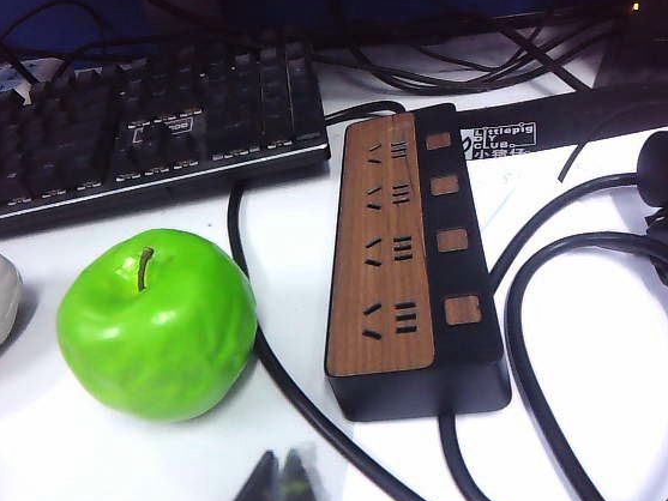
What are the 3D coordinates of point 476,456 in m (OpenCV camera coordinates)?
(0.056, 0.081, 0.218)

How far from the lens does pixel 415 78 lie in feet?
1.34

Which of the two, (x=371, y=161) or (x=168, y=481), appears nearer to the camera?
(x=168, y=481)

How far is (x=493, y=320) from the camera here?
21.8 cm

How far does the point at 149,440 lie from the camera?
0.24 m

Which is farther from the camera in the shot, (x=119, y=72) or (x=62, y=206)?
(x=119, y=72)

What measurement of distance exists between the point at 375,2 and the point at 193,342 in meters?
0.40

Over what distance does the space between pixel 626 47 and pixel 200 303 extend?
1.117 ft

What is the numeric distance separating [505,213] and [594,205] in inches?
1.87

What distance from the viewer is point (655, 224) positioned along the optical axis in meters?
0.27

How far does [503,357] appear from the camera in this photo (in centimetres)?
20.9

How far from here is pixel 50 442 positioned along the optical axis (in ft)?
0.82

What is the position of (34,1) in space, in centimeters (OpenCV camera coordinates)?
(-27.4, -22.7, 49.5)

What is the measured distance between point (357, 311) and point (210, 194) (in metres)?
0.18

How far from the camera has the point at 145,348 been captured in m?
0.20

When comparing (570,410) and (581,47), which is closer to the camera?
(570,410)

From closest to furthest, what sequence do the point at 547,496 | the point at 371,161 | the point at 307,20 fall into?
the point at 547,496
the point at 371,161
the point at 307,20

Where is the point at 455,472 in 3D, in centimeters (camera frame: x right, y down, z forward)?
(4.6, 8.5, 21.1)

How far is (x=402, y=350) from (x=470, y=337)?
0.089 feet

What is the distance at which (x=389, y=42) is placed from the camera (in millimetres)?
478

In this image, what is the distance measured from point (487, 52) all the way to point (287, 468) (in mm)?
370

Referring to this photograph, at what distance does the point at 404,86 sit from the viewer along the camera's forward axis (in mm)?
427

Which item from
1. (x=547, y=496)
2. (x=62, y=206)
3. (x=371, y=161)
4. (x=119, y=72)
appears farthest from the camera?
(x=119, y=72)
